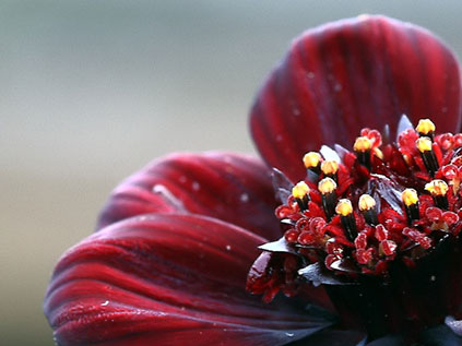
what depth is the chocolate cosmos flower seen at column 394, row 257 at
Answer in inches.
Maybe 3.6 in.
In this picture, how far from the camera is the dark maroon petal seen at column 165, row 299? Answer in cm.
The dark maroon petal seen at column 165, row 299 sits about 9.6 cm away.
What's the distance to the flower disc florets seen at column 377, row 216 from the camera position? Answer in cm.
About 9.3 cm.
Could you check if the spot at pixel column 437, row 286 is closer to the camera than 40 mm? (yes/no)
No.
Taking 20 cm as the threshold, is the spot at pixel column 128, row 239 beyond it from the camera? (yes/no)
No.
